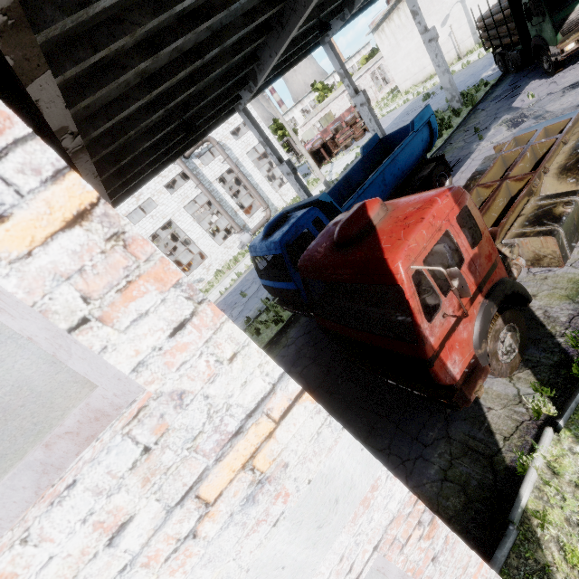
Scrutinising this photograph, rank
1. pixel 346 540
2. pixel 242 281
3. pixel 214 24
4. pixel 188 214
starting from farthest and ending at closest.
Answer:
pixel 188 214 > pixel 242 281 > pixel 214 24 > pixel 346 540

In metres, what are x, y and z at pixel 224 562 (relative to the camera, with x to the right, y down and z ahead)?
(-0.22, 0.92, 0.97)

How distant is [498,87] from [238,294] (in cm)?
2025

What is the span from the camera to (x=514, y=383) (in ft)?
17.3

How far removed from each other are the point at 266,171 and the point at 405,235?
37.5 metres

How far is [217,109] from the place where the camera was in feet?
37.3

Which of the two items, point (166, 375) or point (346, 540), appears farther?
point (346, 540)

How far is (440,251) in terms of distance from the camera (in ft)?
15.2

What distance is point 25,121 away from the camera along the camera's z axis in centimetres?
399

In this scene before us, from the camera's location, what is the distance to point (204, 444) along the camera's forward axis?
0.91 meters

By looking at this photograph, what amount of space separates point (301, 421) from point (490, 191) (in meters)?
8.75

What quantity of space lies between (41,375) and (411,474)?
1036 centimetres

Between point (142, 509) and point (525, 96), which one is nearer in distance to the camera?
point (142, 509)

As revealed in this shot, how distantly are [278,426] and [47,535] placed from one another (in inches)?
26.1

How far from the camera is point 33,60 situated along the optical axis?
2.69 m

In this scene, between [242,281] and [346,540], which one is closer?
[346,540]

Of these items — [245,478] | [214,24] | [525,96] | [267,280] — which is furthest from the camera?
[525,96]

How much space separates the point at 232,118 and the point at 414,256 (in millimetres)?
32298

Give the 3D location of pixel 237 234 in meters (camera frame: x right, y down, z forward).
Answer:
(-5.62, -5.91, 31.25)

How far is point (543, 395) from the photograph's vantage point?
487 cm

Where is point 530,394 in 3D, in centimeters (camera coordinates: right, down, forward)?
(416, 182, 499)

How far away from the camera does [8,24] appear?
2250 mm

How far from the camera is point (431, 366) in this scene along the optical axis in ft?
13.5
